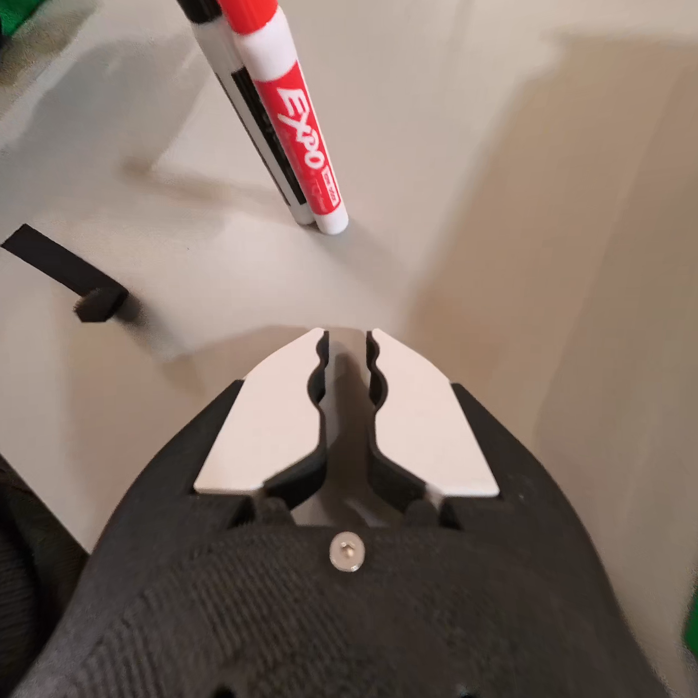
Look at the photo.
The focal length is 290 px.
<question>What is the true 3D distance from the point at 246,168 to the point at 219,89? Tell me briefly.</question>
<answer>Approximately 82 millimetres.</answer>
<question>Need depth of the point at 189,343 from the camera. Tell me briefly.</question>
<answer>It's 174 millimetres away.</answer>
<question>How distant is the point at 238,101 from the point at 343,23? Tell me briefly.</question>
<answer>About 179 millimetres apart.</answer>
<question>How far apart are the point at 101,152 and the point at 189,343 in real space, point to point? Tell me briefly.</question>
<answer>Around 189 millimetres.</answer>
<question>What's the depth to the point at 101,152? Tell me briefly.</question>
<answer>Estimated at 230 millimetres.</answer>
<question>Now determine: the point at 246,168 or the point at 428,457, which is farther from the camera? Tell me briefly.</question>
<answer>The point at 246,168 lies farther out.</answer>
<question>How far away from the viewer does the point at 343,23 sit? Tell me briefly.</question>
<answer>Looks like 210 millimetres.</answer>
